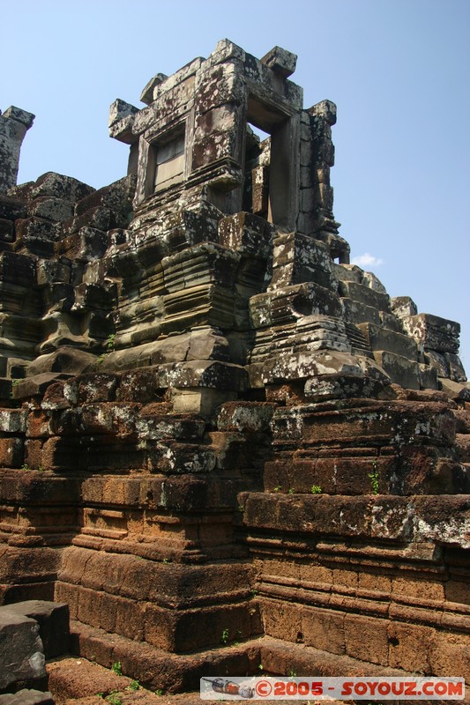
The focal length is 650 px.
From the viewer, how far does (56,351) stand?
8422 mm

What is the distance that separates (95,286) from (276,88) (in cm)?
379

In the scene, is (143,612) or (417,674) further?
(143,612)

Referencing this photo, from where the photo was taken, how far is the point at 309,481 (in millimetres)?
5520

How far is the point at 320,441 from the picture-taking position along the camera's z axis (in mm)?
5621

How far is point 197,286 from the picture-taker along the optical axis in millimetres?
6957

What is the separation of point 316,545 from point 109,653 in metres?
1.90

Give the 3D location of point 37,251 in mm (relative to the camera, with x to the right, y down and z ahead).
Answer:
(-3015, -1541, 9930)

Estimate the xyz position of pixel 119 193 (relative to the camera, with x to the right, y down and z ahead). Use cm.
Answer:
(-183, -252, 1030)

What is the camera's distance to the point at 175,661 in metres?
4.82

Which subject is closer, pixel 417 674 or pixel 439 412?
pixel 417 674

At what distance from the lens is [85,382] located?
7.11m

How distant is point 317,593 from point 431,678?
3.73 ft

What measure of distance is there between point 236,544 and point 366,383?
1.87m

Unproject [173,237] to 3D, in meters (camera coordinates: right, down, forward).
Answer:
(-0.68, -1.27, 7.16)

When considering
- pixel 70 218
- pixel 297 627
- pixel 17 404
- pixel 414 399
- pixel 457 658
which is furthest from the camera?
pixel 70 218

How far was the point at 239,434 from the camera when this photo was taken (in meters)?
6.09

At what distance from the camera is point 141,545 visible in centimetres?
588

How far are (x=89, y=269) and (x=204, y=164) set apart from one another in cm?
225

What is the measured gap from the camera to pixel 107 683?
492 cm

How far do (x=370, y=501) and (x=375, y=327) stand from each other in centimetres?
321

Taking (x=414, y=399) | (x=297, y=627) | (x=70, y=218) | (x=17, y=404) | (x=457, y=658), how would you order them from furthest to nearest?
(x=70, y=218) → (x=17, y=404) → (x=414, y=399) → (x=297, y=627) → (x=457, y=658)

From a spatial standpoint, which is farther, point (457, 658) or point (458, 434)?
point (458, 434)
